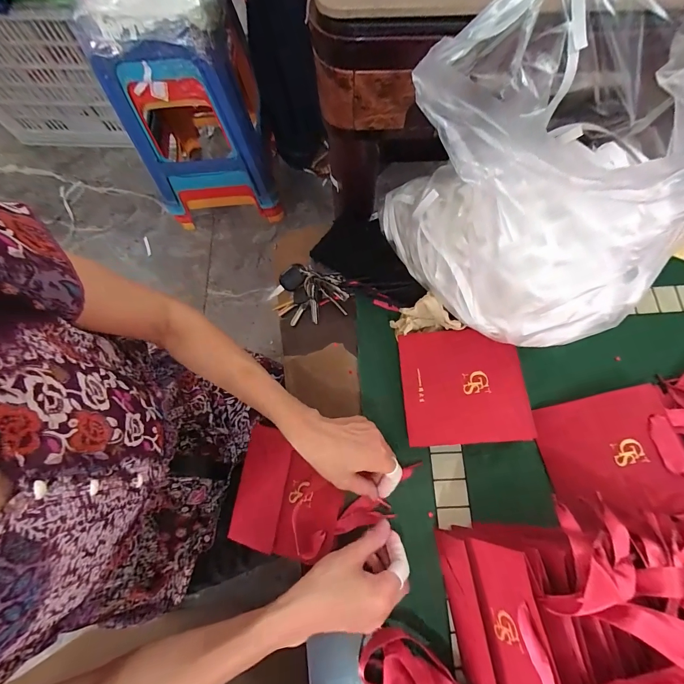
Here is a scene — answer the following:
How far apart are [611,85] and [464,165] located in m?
0.217

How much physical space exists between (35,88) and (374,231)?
1.327 meters

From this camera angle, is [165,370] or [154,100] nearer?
[165,370]

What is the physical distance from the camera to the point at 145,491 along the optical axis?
35.1 centimetres

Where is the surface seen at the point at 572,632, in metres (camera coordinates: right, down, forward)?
(0.186, 0.235, 0.273)

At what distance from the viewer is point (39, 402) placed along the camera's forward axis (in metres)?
0.240

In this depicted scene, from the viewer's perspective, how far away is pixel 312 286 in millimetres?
479

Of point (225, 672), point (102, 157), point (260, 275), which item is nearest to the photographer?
point (225, 672)

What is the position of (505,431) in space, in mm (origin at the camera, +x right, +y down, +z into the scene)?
(193, 106, 398)

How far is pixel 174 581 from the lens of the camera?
45.3cm

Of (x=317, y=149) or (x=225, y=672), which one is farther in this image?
(x=317, y=149)

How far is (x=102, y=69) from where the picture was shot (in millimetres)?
719

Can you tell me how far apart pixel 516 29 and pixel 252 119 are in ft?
3.177

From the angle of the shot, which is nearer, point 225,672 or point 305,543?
point 225,672

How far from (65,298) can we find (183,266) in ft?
3.122

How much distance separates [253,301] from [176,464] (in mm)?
654

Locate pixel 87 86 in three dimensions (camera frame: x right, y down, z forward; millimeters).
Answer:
(-797, -801, 1059)

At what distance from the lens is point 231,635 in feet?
1.041

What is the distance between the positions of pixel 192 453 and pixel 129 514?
0.435 feet

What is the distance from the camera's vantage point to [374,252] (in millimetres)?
534

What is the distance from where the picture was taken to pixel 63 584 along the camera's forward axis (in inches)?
10.49

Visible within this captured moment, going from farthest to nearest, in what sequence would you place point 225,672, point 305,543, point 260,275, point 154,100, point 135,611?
point 260,275 > point 154,100 > point 135,611 > point 305,543 > point 225,672

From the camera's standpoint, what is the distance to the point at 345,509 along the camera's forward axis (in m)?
0.404
